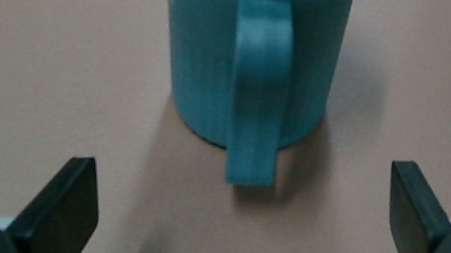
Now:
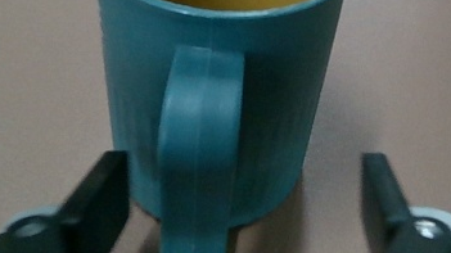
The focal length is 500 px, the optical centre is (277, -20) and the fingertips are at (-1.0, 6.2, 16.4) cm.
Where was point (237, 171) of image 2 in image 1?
[288, 91]
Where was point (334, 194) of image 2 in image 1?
[352, 125]
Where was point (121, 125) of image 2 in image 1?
[186, 65]
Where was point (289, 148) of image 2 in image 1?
[319, 84]
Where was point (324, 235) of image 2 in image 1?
[345, 155]
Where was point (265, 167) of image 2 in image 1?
[300, 99]
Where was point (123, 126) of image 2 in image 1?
[188, 66]
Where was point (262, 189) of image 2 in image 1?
[297, 117]
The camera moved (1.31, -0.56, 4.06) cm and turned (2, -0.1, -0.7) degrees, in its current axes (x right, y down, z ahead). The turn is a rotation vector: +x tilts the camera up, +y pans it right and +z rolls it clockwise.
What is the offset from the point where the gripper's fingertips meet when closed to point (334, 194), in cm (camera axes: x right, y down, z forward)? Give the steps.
Same point in image 1: (352, 125)
Lens distortion: small
With the camera's turn undone = (352, 125) rotated by (-2, 0.1, 0.7) degrees = (352, 145)
Parallax in y = 145 - 194 = -49 px
Pixels from centre = 145 - (-20) = 165 px
Depth = (focal length * move down - pixels from centre * move ahead) / parallax = (500 * (-0.56) - 165 * 4.06) / (-49) = (-280 - 669.9) / (-49) = -949.9 / (-49) = 19.4 cm
Right of the camera = (x - centre x) * depth / focal length = (334 - 277) * 19.4 / 500 = 2.2 cm
Down from the camera = (y - centre y) * depth / focal length = (194 - (-20)) * 19.4 / 500 = 8.3 cm
Offset = (right, down, depth) - fingertips = (2.2, 8.3, 19.4) - (-1.0, 6.2, 16.4) = (3.2, 2.1, 3.0) cm
If I closed now, would that point be between the fingertips? no
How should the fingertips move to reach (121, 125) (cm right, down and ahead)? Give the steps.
Same point in image 1: (186, 65)
Lens distortion: small
With the camera's turn undone = (186, 65) rotated by (-2, 0.1, 0.7) degrees = (185, 82)
Parallax in x = 185 - 121 = 64 px
Pixels from centre = 185 - 277 = -92 px
Depth = (focal length * move right - pixels from centre * move ahead) / parallax = (500 * 1.31 - (-92) * 4.06) / 64 = (655 - (-373.52)) / 64 = 1028.52 / 64 = 16.1 cm
Right of the camera = (x - centre x) * depth / focal length = (121 - 277) * 16.1 / 500 = -5.0 cm
Down from the camera = (y - centre y) * depth / focal length = (125 - (-20)) * 16.1 / 500 = 4.7 cm
Offset = (right, down, depth) - fingertips = (-5.0, 4.7, 16.1) - (-1.0, 6.2, 16.4) = (-4.0, -1.5, -0.3) cm
If I closed now, would that point be between the fingertips? maybe
